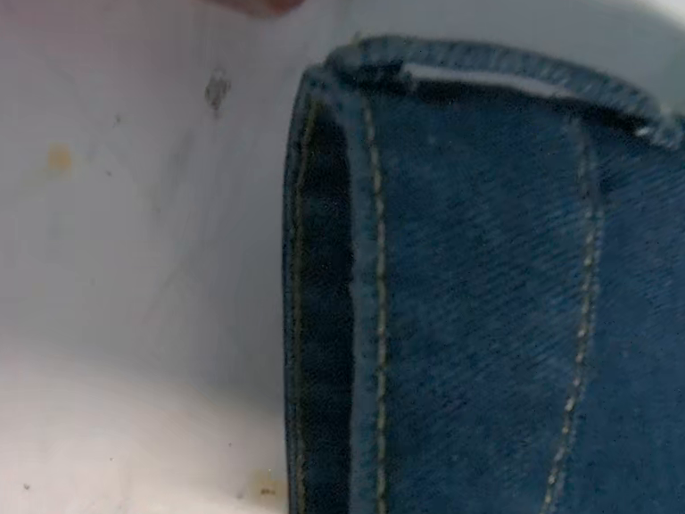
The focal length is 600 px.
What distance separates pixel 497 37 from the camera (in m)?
0.15

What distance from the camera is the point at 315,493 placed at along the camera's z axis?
13.8cm

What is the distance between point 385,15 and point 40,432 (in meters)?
0.11

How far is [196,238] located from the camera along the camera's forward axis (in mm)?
136

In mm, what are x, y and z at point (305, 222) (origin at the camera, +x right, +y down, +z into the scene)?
(-8, -6, 138)

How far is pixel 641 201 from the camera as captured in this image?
0.16 m

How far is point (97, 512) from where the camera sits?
0.13m

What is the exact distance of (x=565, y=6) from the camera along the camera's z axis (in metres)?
0.16

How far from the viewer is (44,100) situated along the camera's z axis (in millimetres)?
129

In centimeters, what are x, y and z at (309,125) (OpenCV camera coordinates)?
(-0.6, -2.4, 13.5)

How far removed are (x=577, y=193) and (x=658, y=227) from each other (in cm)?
3.3

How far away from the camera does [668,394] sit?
14.9cm

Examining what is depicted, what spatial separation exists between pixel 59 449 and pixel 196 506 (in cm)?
3.1

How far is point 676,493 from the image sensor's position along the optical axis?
0.15 metres

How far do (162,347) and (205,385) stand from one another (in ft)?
0.04

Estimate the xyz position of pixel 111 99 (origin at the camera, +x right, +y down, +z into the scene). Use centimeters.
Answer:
(-4.5, -2.7, 13.2)

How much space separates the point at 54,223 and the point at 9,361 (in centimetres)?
2.7

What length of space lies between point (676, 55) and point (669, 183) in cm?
3.3
